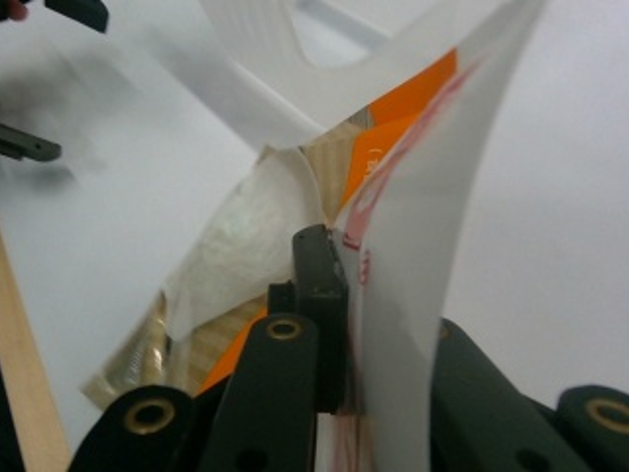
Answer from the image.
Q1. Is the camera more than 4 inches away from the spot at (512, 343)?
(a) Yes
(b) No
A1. (a)

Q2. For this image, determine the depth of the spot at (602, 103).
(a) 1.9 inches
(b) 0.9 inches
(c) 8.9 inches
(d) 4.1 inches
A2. (c)

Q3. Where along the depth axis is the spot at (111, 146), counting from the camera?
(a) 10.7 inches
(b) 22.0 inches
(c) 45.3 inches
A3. (a)

